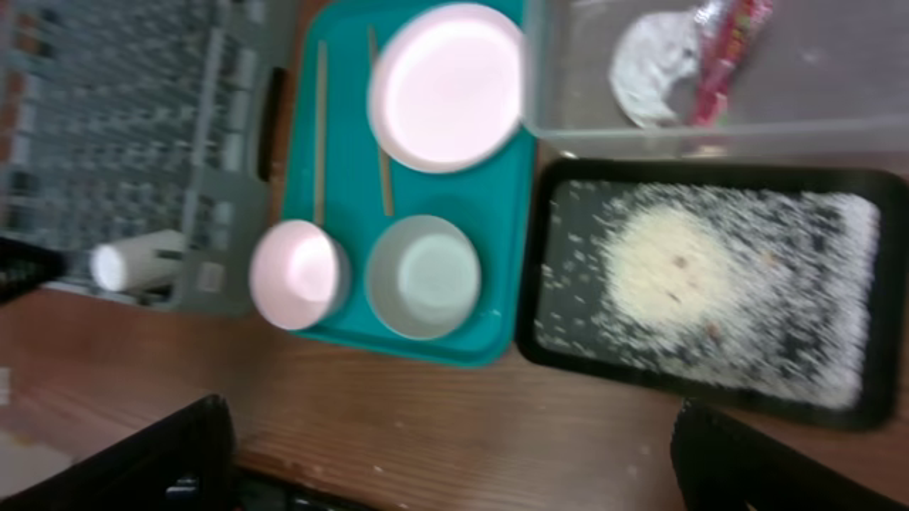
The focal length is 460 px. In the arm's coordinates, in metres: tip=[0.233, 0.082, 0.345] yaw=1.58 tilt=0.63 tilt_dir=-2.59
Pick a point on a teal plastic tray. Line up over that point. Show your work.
Teal plastic tray: at (477, 198)
Spot straight below the gripper: (589, 329)
Gap right in the image ≈ -0.109 m
Gap up in the image ≈ 0.132 m
Image right, in the arm's axes = (cos(yaw), sin(yaw)) = (cos(1.58), sin(1.58)) = (-0.009, 1.000)
Image up, in the arm's axes = (-sin(yaw), cos(yaw)) = (-1.000, -0.009)
Move = gap right × image right + gap up × image up = -0.109 × (-0.009, 1.000) + 0.132 × (-1.000, -0.009) = (-0.131, -0.110) m
Goal = tip + move = (0.233, 0.082) + (-0.131, -0.110) = (0.102, -0.028) m
Length of the move = √((-0.131)² + (-0.110)²) = 0.171 m
Already lined up (within 0.02 m)? 0.171 ≥ 0.02, so no
